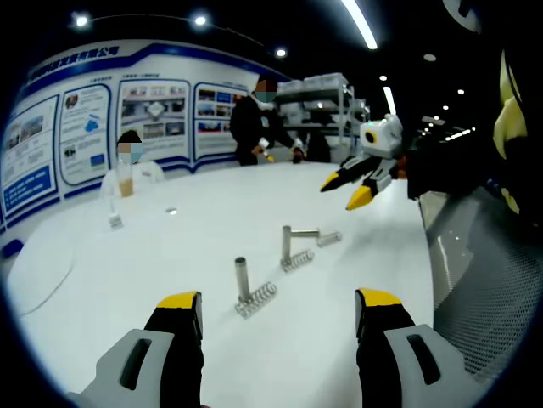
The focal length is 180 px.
[request] Along the optical axis, what's the offset from the point at <318, 216> to the point at <320, 133>? (Unit: meters) No need to be exact.
[reply] 1.8
[request] Distance from camera to the point at <286, 104> minus distance to the point at <170, 148>: what is it? (Unit: meters) No need to be exact.
[reply] 1.1
[request] Checking: how far is the point at <212, 113> from my camera right now? (Unit: meters) No need to be exact.
[reply] 2.1
[request] Please give distance of the point at <320, 133> from the point at <286, 104>. (Unit: meters) No need to be exact.
[reply] 1.2
[request] Ranking the point at <276, 219> and the point at <333, 110> by distance from the camera, which comes out farther?
[reply] point at <333, 110>
